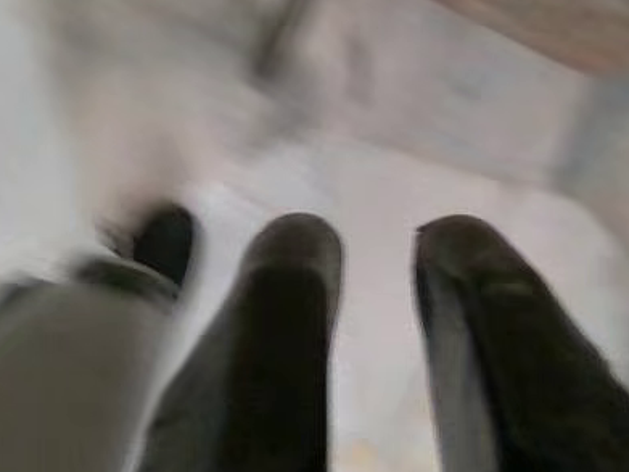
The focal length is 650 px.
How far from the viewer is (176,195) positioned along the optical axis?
0.64 m

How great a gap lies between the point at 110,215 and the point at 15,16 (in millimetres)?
201

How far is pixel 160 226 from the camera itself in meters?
0.63

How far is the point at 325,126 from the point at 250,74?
92 mm

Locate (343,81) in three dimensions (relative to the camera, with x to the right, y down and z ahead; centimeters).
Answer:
(2.8, -15.7, 65.7)

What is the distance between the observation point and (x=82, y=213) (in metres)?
0.62

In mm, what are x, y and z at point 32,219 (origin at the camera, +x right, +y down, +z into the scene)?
(-266, -15, 612)

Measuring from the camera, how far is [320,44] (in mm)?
646

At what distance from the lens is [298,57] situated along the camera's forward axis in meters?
0.64

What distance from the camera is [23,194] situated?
0.61 metres

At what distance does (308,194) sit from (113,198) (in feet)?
0.63

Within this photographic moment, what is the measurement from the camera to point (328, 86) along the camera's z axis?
2.146ft

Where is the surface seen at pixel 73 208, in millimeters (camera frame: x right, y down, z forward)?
(-231, -26, 618)

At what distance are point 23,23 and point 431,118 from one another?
1.348ft

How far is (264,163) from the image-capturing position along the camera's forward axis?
2.132 ft

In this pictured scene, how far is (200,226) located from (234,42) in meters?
0.18

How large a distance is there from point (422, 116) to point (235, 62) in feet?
0.67

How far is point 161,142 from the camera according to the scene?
0.63 m
